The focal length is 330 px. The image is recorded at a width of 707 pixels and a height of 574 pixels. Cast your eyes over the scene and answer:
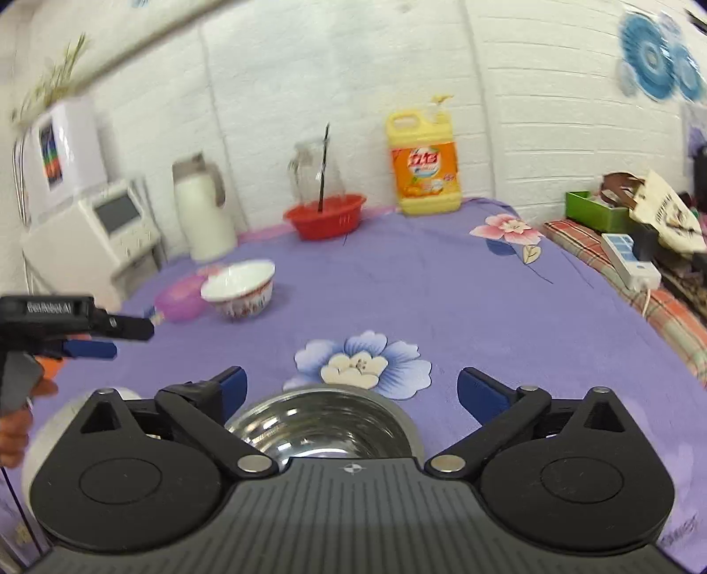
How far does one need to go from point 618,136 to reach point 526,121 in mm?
336

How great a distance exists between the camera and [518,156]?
715 mm

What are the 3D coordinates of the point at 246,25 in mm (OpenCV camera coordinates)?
(-264, -644, 588)

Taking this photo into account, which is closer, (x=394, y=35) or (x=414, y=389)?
(x=414, y=389)

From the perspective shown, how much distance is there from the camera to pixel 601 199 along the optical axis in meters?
0.632

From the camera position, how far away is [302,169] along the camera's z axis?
2.058 ft

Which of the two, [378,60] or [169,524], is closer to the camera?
[169,524]

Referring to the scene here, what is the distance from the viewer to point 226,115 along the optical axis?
2.291ft

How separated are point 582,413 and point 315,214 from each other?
596 mm

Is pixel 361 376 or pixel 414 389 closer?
pixel 414 389

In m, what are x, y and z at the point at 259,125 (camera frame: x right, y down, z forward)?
(-0.232, -0.394, 0.713)

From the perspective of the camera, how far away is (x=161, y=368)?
353mm

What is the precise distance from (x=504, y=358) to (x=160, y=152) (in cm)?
92.0

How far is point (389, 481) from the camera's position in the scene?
5.2 cm

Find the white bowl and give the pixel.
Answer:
(239, 289)

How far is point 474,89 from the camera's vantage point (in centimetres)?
65.1

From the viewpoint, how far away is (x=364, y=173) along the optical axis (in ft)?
2.499

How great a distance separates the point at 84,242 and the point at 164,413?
829 millimetres
